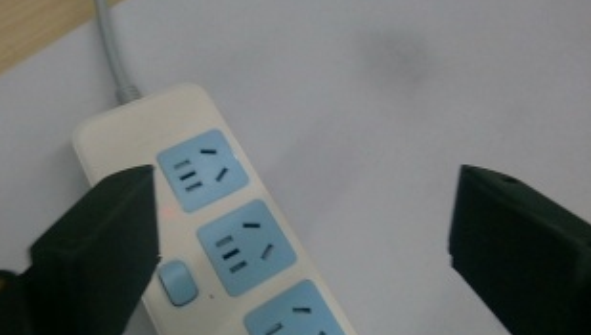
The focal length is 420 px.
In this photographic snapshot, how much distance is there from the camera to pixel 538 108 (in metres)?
0.290

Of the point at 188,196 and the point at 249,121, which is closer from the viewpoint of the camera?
the point at 188,196

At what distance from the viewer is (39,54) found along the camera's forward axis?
23.6 centimetres

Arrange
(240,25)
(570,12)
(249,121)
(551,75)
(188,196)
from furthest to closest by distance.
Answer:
(570,12)
(551,75)
(240,25)
(249,121)
(188,196)

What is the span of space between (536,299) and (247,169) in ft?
0.456

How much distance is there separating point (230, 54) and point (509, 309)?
22.0 cm

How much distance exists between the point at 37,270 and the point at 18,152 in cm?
18.3

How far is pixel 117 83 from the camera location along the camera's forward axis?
0.220 m

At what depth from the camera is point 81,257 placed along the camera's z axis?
0.064 m

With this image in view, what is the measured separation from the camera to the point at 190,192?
18.7 cm

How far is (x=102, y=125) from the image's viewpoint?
0.636 ft

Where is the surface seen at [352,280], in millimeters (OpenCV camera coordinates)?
(29, 58, 217)

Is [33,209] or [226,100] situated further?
[226,100]

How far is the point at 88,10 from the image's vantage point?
28.0cm

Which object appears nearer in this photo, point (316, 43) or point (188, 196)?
point (188, 196)

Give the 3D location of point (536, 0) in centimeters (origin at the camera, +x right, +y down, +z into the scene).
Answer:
(18.9, -13.1, 33.6)

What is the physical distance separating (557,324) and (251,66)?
0.724 feet

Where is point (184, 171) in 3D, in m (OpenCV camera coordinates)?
(-0.052, 0.002, 0.192)

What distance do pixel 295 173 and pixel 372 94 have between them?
7.7 centimetres

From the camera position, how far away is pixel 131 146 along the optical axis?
7.56 inches

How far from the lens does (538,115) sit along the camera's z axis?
0.939ft

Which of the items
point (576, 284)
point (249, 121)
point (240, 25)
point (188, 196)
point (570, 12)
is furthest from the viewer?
point (570, 12)

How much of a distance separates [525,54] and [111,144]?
0.287m
